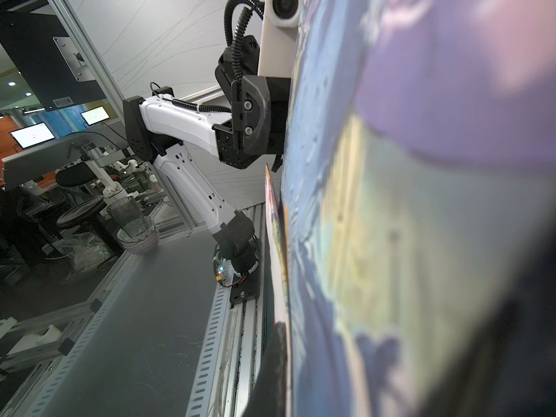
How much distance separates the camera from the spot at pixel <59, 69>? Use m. I'd say 0.71 m.
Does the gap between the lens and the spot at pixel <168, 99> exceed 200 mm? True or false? True.
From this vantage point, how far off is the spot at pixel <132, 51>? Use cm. The spot at pixel <132, 51> sits about 65 cm away.
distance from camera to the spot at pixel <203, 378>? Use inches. I'd estimate 17 in.
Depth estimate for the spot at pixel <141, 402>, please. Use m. Somewhere near 0.44 m.
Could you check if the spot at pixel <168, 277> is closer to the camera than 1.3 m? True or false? True.
